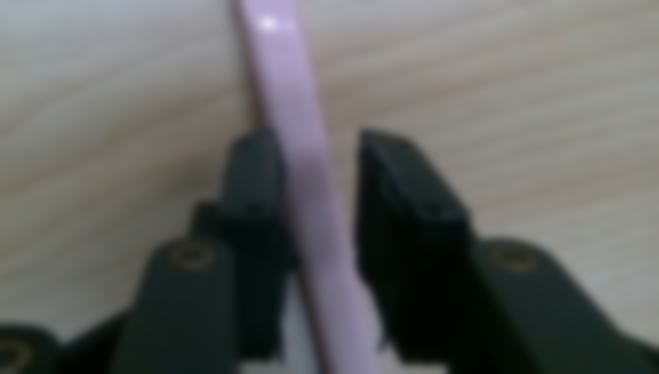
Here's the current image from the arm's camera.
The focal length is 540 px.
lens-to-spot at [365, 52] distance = 0.12 meters.
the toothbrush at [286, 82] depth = 0.12 meters.
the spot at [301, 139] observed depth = 0.12 meters.
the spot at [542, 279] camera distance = 0.07 meters.
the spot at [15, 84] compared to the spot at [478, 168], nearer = The spot at [15, 84].
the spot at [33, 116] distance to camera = 0.10 meters.
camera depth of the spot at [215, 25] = 0.11 meters.
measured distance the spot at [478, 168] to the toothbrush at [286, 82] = 0.05 meters.
